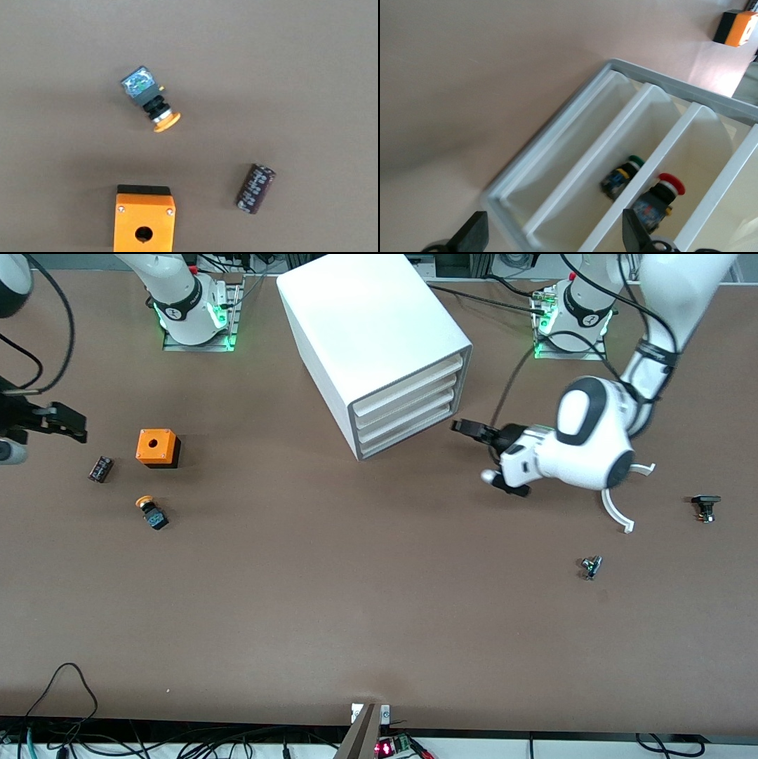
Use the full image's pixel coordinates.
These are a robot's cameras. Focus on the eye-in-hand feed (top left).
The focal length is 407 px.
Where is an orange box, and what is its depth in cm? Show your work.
Pixel: (143, 223)
Opposite edges: (114, 223), (175, 226)
Span in the image = √((175 - 114)² + (226 - 223)²) = 61 px
Physical span ≈ 7.4 cm
Distance from the camera = focal length × physical span / span in the image = 407 × 7.4 / 61 = 49.4 cm
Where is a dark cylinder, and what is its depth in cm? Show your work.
Pixel: (256, 188)
Opposite edges: (243, 211), (265, 167)
Span in the image = √((265 - 243)² + (211 - 167)²) = 49 px
Physical span ≈ 6.5 cm
Distance from the camera = focal length × physical span / span in the image = 407 × 6.5 / 49 = 54.0 cm
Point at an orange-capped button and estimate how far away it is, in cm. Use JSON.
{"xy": [152, 100], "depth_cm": 49.5}
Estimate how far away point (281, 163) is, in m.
0.548
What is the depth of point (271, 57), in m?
0.512
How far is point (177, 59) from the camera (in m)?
0.508
